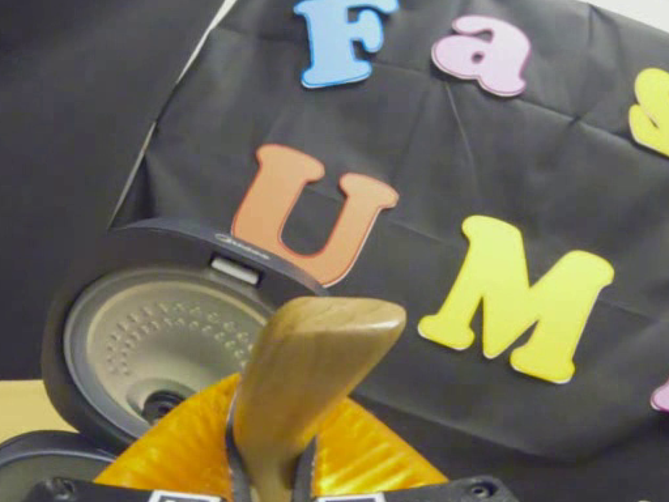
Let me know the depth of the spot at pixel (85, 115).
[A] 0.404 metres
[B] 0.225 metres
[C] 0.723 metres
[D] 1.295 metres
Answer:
C
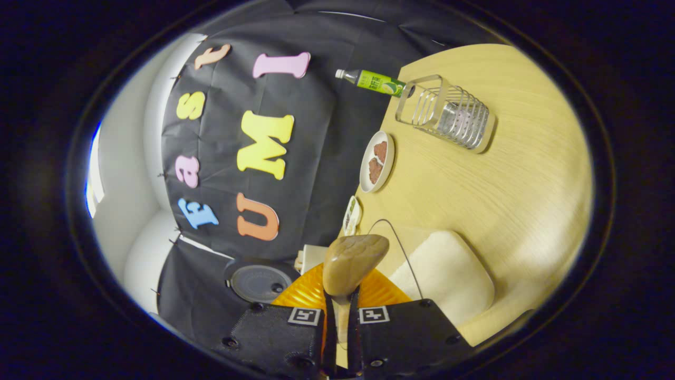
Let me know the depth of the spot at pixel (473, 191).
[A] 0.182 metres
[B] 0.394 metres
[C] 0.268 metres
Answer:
A
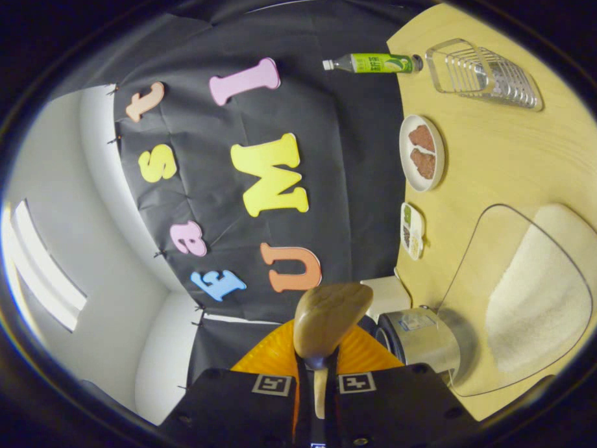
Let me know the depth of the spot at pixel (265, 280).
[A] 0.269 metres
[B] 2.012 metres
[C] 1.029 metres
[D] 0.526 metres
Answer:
C
